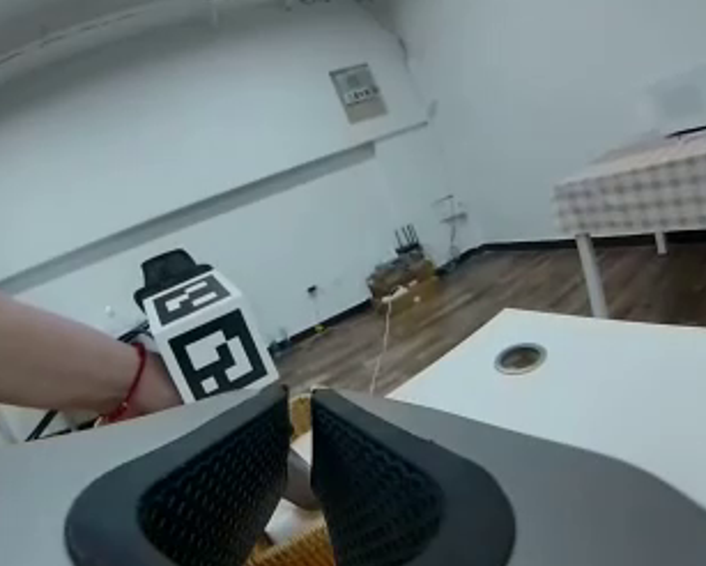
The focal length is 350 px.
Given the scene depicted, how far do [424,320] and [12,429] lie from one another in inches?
120.74

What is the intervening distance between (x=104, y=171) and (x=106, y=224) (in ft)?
1.403

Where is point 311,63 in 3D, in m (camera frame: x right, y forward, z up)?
(-0.327, 2.711, 1.967)

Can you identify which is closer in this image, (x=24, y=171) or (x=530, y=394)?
(x=530, y=394)

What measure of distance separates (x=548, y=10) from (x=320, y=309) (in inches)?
112.22

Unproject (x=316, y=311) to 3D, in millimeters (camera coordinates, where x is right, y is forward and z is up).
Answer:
(-314, 3039, -254)

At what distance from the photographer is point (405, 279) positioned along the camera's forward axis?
3044mm

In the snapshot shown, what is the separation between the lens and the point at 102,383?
18.6 centimetres

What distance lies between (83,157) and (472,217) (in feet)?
11.813

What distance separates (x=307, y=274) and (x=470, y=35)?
2418 millimetres

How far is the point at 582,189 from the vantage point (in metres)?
1.295

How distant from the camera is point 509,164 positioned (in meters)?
2.737

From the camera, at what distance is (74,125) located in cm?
201.8

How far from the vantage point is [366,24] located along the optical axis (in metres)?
2.872

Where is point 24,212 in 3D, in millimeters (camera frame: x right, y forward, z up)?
(-2561, 1964, 440)

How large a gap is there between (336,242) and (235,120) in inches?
53.81

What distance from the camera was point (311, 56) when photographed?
2703mm

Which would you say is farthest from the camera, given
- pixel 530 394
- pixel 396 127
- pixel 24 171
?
pixel 396 127

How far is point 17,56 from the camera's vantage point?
142.2 cm

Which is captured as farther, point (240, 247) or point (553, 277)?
point (240, 247)

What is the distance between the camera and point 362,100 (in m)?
2.933

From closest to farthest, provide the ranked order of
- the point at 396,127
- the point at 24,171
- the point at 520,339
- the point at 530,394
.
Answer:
1. the point at 530,394
2. the point at 520,339
3. the point at 24,171
4. the point at 396,127

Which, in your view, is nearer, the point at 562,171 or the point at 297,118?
the point at 562,171
